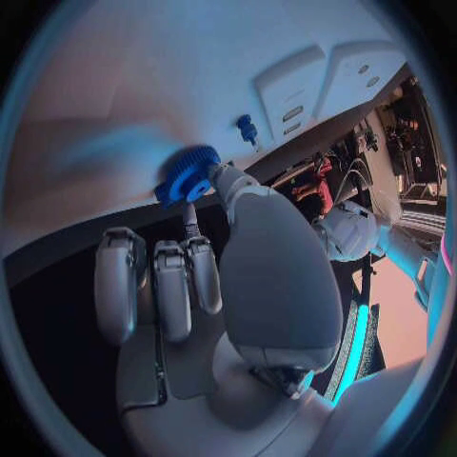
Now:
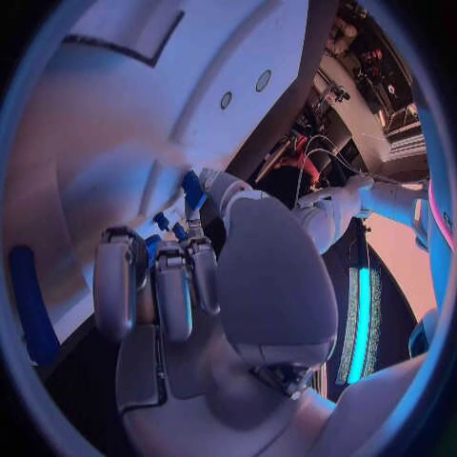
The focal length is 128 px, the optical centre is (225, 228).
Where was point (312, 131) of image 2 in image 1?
[349, 160]
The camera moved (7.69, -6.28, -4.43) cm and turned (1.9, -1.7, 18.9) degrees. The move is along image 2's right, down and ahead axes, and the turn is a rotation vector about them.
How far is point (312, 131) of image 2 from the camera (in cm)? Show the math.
In image 1: (349, 160)
Lens distortion: too large to triangulate
Depth ≈ 41.5 cm
